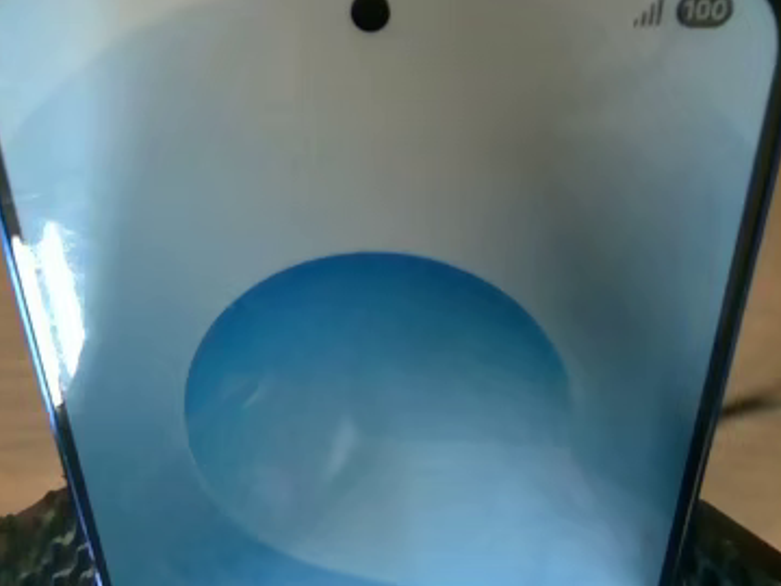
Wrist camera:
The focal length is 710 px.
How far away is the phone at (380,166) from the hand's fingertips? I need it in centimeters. 5.3
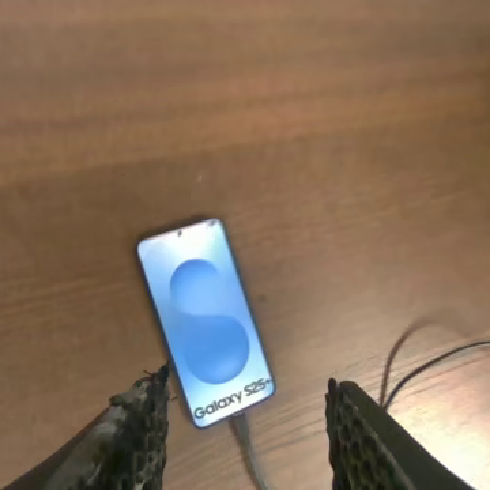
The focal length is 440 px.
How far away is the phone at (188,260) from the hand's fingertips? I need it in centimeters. 26.8
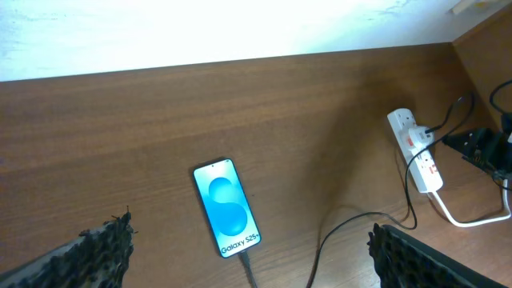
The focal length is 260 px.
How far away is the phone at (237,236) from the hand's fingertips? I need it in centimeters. 36.8
